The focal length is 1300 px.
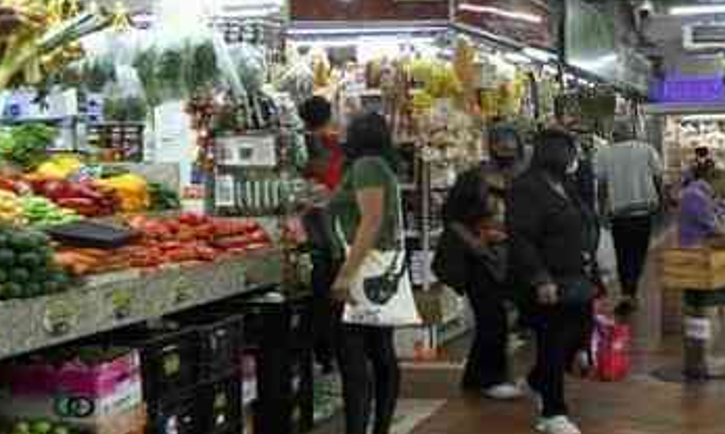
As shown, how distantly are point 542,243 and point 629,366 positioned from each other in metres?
2.40

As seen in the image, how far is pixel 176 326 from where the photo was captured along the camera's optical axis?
5957 mm

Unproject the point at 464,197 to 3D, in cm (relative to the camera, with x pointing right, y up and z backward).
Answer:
(64, 12, -809)

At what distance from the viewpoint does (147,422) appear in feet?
17.1

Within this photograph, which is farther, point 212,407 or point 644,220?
point 644,220

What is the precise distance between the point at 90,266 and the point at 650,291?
9.59m

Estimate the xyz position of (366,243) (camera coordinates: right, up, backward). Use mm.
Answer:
(23, -119, -6056)

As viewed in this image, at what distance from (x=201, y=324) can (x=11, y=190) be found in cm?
100

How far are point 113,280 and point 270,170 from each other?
2.05m

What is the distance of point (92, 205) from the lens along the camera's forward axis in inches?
238

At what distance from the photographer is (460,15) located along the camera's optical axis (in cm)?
1011

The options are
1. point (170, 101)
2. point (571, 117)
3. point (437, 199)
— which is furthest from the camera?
point (571, 117)

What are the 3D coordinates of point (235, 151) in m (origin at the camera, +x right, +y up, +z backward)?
(-0.67, 0.35, -7.04)

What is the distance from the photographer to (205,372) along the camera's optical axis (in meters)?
5.71

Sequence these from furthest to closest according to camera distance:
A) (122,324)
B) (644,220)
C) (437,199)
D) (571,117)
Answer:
(571,117), (644,220), (437,199), (122,324)

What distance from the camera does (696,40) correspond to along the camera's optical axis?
23774 mm

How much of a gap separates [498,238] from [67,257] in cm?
376

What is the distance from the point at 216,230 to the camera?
21.1ft

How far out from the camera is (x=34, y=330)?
15.2 ft

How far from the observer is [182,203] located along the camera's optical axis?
23.3 feet

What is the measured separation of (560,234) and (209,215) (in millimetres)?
1867

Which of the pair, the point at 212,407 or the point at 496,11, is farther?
the point at 496,11

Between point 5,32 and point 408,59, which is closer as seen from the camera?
point 5,32
